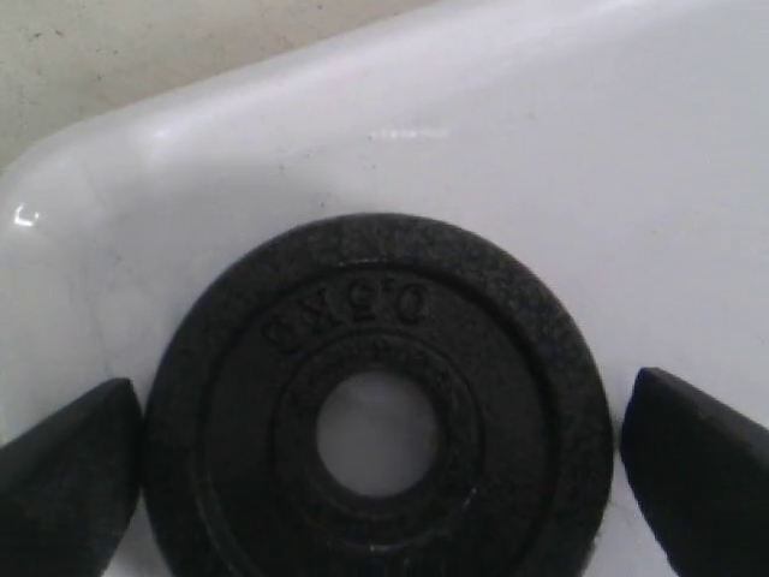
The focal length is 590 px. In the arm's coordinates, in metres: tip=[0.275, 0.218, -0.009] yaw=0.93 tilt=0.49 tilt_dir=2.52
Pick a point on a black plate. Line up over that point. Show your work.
Black plate: at (377, 408)
Where the gripper would land: (390, 429)
Error right in the picture ≈ -0.003 m
Error up in the picture ≈ 0.004 m
Picture right, in the arm's axes = (cos(yaw), sin(yaw)) = (cos(0.93), sin(0.93)) = (0.598, 0.802)
Picture up, in the arm's axes = (-sin(yaw), cos(yaw)) = (-0.802, 0.598)
Move = error right × picture right + error up × picture up = -0.003 × (0.598, 0.802) + 0.004 × (-0.802, 0.598) = (-0.005, 0.000) m
New position = tip + move = (0.275, 0.218) + (-0.005, 0.000) = (0.270, 0.218) m
Length of the move = √((-0.005)² + 0.000²) = 0.005 m
Already lined up (within 0.02 m)? 0.005 < 0.02, so yes
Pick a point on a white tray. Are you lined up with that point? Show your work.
White tray: at (482, 146)
Where the gripper would land: (390, 429)
Error right in the picture ≈ 0.020 m
Error up in the picture ≈ 0.061 m
Picture right, in the arm's axes = (cos(yaw), sin(yaw)) = (cos(0.93), sin(0.93)) = (0.598, 0.802)
Picture up, in the arm's axes = (-sin(yaw), cos(yaw)) = (-0.802, 0.598)
Move = error right × picture right + error up × picture up = 0.020 × (0.598, 0.802) + 0.061 × (-0.802, 0.598) = (-0.037, 0.053) m
New position = tip + move = (0.275, 0.218) + (-0.037, 0.053) = (0.238, 0.271) m
Length of the move = √((-0.037)² + 0.053²) = 0.065 m
Lined up (within 0.02 m)? 0.065 ≥ 0.02, so no
